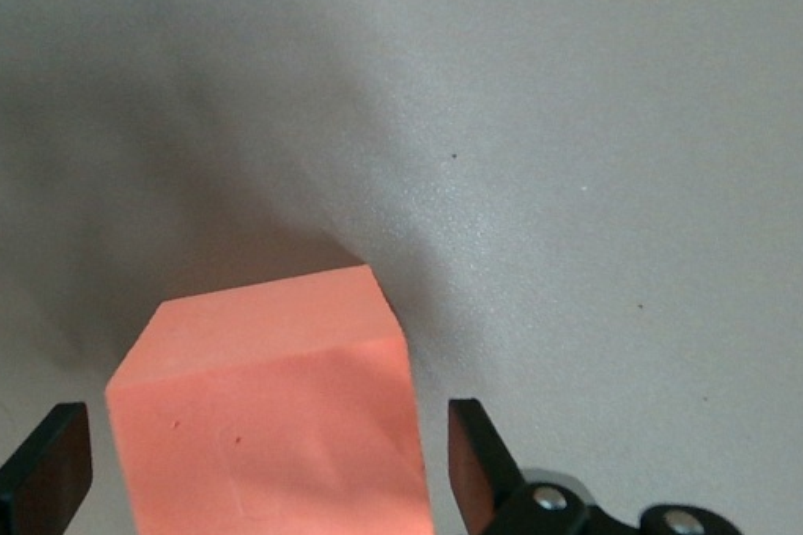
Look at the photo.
In this picture, how far from the camera is the orange block, in cm?
Answer:
11.7
